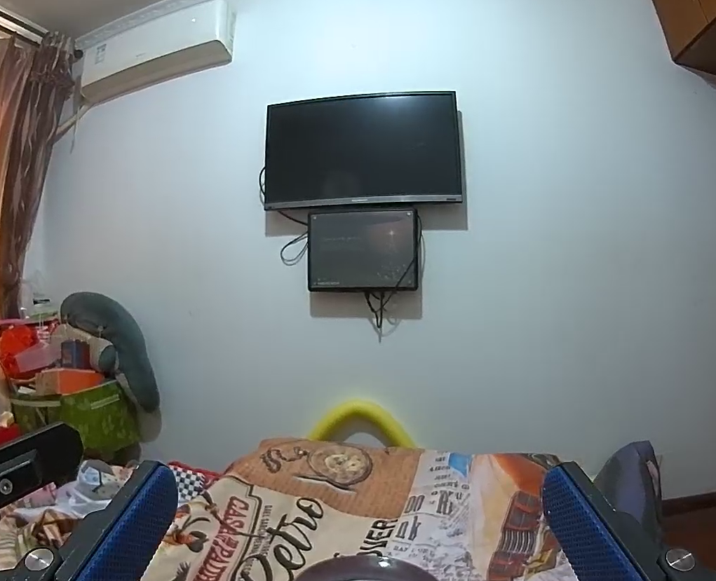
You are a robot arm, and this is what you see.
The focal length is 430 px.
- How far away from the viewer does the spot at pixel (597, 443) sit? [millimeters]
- It's roughly 1436 mm from the lens.
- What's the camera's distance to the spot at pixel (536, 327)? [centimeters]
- 148.9 cm from the camera.
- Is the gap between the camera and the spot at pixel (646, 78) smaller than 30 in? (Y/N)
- N
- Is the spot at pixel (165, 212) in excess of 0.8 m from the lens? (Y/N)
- Y
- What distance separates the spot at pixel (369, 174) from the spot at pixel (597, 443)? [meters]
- They're about 1.343 m apart.
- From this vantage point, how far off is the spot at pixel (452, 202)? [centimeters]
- It's roughly 149.5 cm from the lens.
